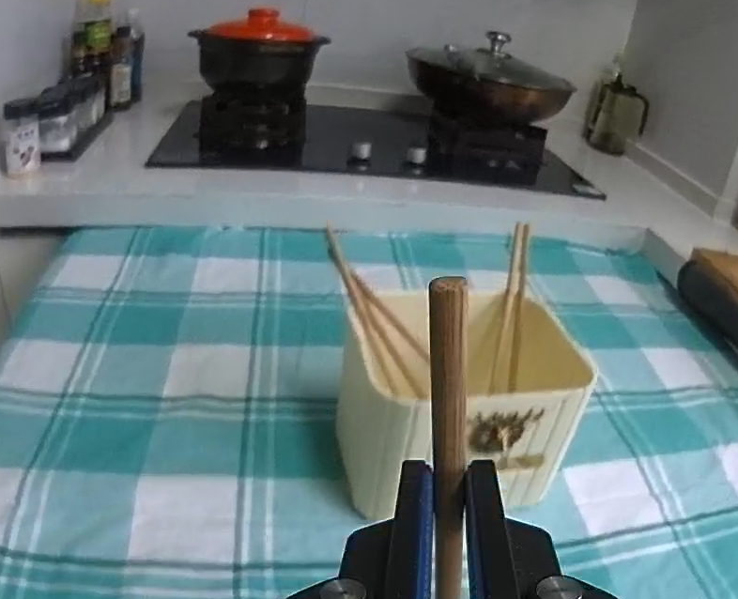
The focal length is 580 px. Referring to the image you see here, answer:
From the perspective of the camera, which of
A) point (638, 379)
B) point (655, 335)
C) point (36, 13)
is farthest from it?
point (36, 13)

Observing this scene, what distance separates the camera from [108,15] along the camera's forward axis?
3.332 feet

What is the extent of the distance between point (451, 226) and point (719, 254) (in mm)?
412

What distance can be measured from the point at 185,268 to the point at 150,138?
0.38 m

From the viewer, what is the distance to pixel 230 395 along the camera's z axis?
51.0 cm

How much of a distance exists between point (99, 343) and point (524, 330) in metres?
0.41

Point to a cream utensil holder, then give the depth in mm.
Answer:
(521, 441), 379 mm

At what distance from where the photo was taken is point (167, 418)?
473 millimetres

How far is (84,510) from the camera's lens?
1.240 ft

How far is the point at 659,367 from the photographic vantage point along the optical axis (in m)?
0.62

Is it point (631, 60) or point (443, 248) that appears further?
point (631, 60)

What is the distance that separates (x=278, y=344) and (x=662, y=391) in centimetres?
42.2

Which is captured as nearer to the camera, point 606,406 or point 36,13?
point 606,406

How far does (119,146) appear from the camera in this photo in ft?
2.93

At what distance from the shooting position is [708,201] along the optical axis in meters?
0.99

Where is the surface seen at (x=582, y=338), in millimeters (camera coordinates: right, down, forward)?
(253, 45, 655)

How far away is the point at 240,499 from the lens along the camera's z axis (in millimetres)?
412

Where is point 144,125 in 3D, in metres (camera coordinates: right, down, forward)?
(-0.428, -0.327, 1.001)
